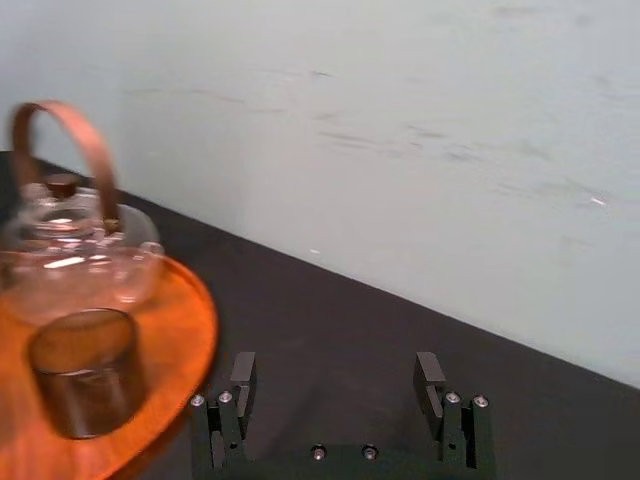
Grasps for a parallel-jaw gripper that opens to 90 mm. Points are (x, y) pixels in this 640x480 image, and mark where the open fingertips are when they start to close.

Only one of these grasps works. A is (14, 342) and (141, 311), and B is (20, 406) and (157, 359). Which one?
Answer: B

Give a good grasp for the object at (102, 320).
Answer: [[13, 391], [155, 346]]

